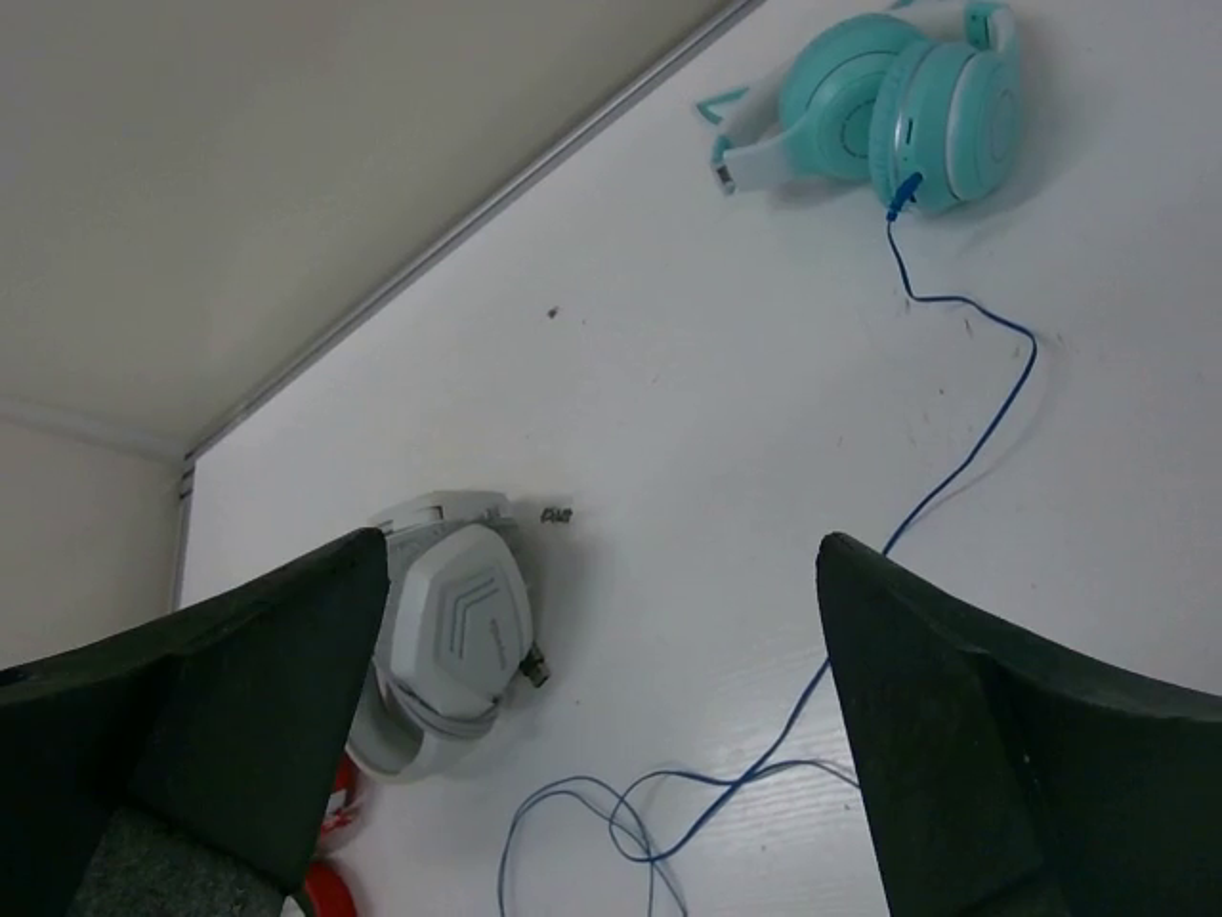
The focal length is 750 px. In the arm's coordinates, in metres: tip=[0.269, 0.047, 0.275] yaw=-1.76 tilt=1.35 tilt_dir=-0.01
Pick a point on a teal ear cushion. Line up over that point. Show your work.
Teal ear cushion: pixel (913, 56)
Spot straight below the gripper: (975, 680)
Gap right in the image ≈ 0.044 m, after correcting for the viewing angle (in raw pixels, the point is left of the landing spot)
Gap up in the image ≈ 0.283 m
Image right, in the arm's axes = (cos(yaw), sin(yaw)) = (cos(-1.76), sin(-1.76)) = (-0.188, -0.982)
Image up, in the arm's axes = (-sin(yaw), cos(yaw)) = (0.982, -0.188)
Move = gap right · image right + gap up · image up = 0.044 · (-0.188, -0.982) + 0.283 · (0.982, -0.188) = (0.270, -0.096) m
New position = tip + move = (0.269, 0.047) + (0.270, -0.096) = (0.539, -0.049) m
Distance to move = √(0.270² + (-0.096)²) = 0.287 m
Already lined up (within 0.02 m)? 0.287 ≥ 0.02, so no
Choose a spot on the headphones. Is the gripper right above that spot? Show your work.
Headphones: pixel (881, 104)
Spot straight below the gripper: (975, 680)
Gap right in the image ≈ 0.026 m, after correcting for the viewing angle (in raw pixels, the point is left of the landing spot)
Gap up in the image ≈ 0.264 m
Image right, in the arm's axes = (cos(yaw), sin(yaw)) = (cos(-1.76), sin(-1.76)) = (-0.188, -0.982)
Image up, in the arm's axes = (-sin(yaw), cos(yaw)) = (0.982, -0.188)
Move = gap right · image right + gap up · image up = 0.026 · (-0.188, -0.982) + 0.264 · (0.982, -0.188) = (0.254, -0.075) m
New position = tip + move = (0.269, 0.047) + (0.254, -0.075) = (0.523, -0.028) m
Distance to move = √(0.254² + (-0.075)²) = 0.265 m
Lined up (within 0.02 m)? 0.265 ≥ 0.02, so no
